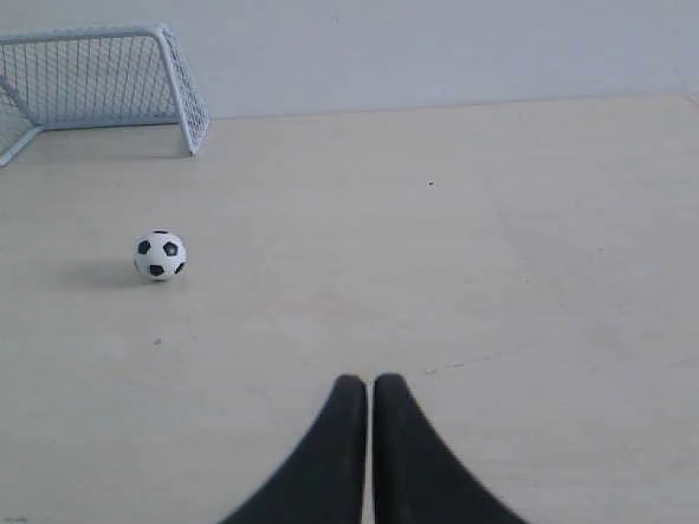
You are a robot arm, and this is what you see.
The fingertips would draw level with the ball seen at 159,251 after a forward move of 288 mm.
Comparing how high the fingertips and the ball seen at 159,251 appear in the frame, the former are lower.
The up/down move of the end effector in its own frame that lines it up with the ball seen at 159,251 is 67 mm down.
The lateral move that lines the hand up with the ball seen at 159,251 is 149 mm left.
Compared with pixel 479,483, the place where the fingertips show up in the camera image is higher.
